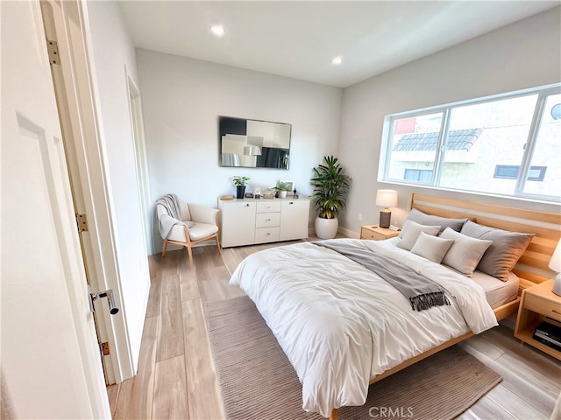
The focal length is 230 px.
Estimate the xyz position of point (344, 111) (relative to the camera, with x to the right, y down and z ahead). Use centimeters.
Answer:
(118, -181, 430)

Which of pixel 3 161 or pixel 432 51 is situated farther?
pixel 432 51

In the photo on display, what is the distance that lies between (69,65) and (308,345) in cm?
180

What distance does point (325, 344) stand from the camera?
1194 millimetres

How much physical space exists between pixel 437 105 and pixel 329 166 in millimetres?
1833

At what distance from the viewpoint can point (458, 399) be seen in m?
1.44

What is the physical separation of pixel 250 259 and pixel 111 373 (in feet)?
3.89

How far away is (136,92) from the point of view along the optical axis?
107 inches

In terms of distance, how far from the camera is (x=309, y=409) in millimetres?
1142

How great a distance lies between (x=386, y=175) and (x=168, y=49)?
11.6ft

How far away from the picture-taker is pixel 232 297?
240 centimetres

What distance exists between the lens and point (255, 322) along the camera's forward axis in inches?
80.7

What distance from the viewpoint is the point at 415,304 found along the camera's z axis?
150 cm

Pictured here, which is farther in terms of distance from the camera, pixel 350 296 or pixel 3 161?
pixel 350 296

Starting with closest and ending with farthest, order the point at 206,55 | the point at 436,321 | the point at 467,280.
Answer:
the point at 436,321 < the point at 467,280 < the point at 206,55

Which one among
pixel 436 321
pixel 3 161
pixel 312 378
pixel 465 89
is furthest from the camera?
pixel 465 89

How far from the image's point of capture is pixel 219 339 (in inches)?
72.7

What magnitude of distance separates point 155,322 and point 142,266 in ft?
1.80

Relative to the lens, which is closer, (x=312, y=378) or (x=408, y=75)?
(x=312, y=378)

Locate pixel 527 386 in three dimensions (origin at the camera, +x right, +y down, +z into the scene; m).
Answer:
(1.62, 1.16, 1.54)

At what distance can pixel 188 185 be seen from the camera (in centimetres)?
353

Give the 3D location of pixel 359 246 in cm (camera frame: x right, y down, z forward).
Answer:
(83, 38, 244)

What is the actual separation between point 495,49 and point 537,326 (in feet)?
8.42
